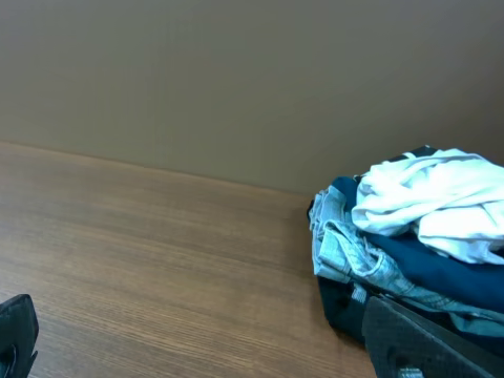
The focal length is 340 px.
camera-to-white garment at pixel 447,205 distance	340 millimeters
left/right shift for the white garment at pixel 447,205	240 millimeters right
